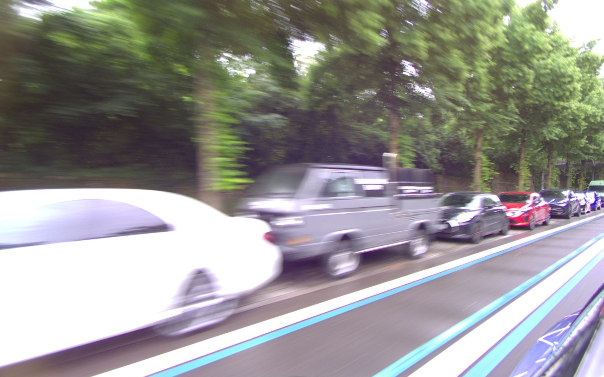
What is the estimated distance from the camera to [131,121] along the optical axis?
12603mm

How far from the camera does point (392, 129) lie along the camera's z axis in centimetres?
1239

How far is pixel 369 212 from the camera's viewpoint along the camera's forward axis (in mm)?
5610

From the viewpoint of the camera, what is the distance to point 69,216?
2.75 metres

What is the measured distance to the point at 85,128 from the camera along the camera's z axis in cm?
1248

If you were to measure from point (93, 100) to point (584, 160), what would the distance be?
4845 cm

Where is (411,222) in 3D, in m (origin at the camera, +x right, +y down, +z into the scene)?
(2.35, 0.75, 6.46)

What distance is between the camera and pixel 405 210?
6293 millimetres

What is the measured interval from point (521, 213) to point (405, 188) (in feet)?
25.9

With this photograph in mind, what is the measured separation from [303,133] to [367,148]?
5.27m

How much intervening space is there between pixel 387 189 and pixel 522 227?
941cm

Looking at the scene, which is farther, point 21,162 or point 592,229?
point 592,229

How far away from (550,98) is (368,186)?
15.0 m

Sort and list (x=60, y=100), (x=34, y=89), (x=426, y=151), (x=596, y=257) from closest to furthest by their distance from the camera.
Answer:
(x=596, y=257), (x=34, y=89), (x=60, y=100), (x=426, y=151)

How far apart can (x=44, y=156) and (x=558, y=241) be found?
16.9 meters

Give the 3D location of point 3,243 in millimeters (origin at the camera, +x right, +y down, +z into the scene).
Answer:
(-3239, 627, 3439)

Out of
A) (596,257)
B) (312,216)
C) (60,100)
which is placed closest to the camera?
(312,216)

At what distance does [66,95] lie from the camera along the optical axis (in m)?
10.1

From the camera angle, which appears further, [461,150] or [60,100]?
[461,150]

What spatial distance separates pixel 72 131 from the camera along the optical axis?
10.8m

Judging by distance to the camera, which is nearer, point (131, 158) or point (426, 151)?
point (131, 158)

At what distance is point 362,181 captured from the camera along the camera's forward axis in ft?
18.7

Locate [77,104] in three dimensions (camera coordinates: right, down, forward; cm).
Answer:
(-693, -244, 983)
